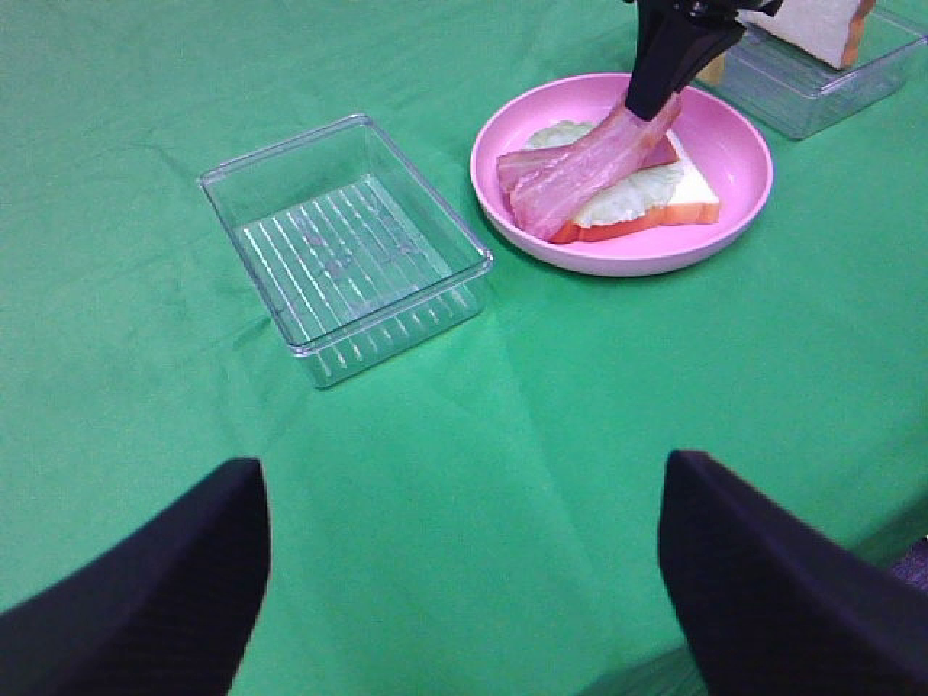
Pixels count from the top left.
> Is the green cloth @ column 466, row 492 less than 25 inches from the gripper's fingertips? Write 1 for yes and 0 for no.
1
